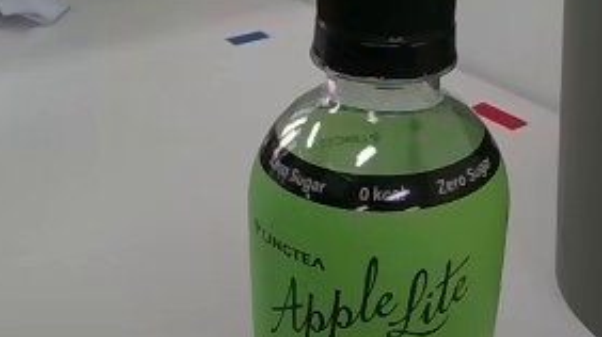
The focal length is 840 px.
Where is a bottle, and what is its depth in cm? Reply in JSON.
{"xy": [378, 227], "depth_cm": 17.6}
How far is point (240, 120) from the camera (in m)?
0.58
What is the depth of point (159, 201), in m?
0.48
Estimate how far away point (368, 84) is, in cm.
17.7
